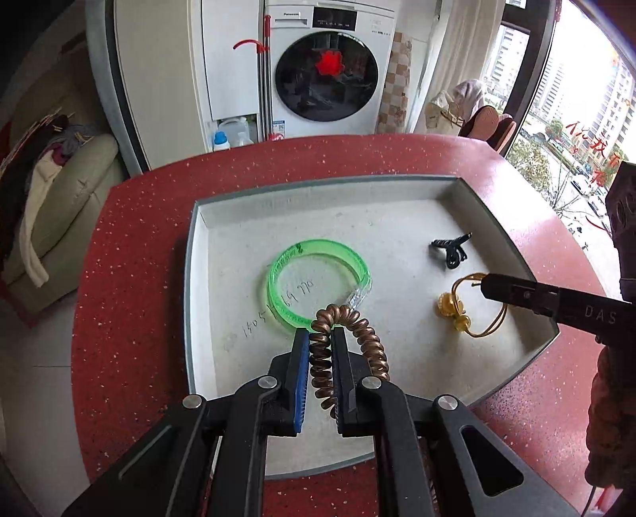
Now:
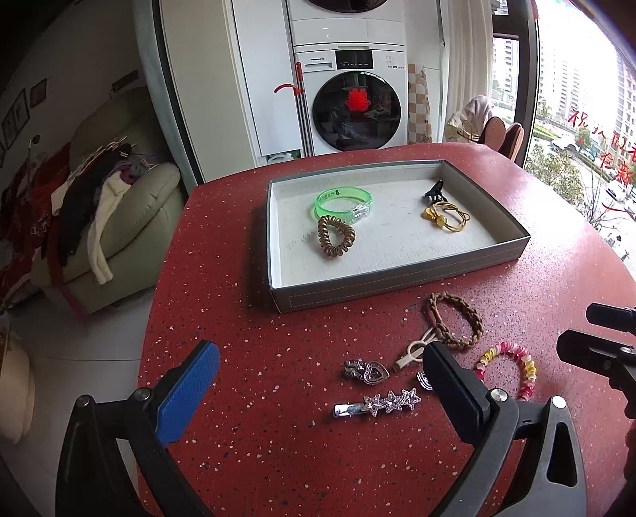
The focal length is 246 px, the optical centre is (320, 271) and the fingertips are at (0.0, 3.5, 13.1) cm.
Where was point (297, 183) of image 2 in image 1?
[240, 204]
